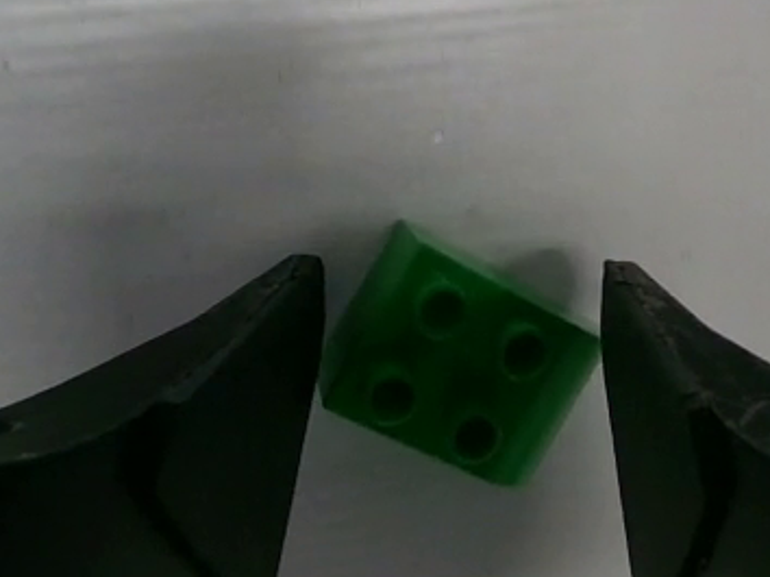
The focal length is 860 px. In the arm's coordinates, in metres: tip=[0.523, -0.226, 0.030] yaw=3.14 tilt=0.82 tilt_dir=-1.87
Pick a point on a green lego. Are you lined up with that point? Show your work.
Green lego: at (449, 360)
Where the gripper would land if it went straight down: (457, 278)
Offset right in the picture ≈ -0.005 m
Offset up in the picture ≈ -0.011 m
Picture right, in the arm's axes = (cos(yaw), sin(yaw)) = (cos(3.14), sin(3.14)) = (-1.000, 0.002)
Picture up, in the arm's axes = (-sin(yaw), cos(yaw)) = (-0.002, -1.000)
Move = offset right · picture right + offset up · picture up = -0.005 · (-1.000, 0.002) + (-0.011) · (-0.002, -1.000) = (0.005, 0.011) m
Target = tip + move = (0.523, -0.226) + (0.005, 0.011) = (0.528, -0.215) m
Length of the move = √(0.005² + 0.011²) = 0.012 m
Lined up (within 0.02 m)? 0.012 < 0.02, so yes
